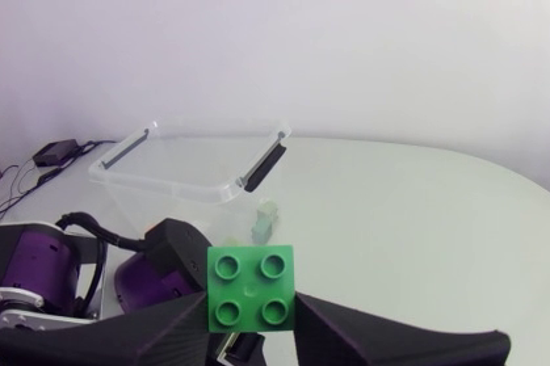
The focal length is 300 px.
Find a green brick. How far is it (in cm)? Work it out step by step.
Pixel: (251, 284)
Endpoints: (206, 289), (294, 289)
Size in pixels = 294 - 206 = 88 px
Actual size ~ 3.3 cm
Distance = focal length * actual size / size in pixels = 300 * 3.3 / 88 = 11.2 cm
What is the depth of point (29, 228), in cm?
15.3
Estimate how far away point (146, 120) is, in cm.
89.1
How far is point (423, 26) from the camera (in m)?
0.455
